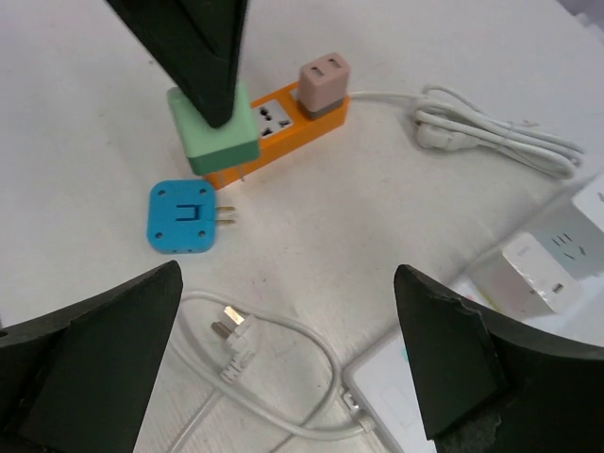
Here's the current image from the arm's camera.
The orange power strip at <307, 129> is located 0.23 meters from the end effector's fingertips.
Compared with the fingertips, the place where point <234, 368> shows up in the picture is lower.
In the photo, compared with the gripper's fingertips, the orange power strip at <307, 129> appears higher.
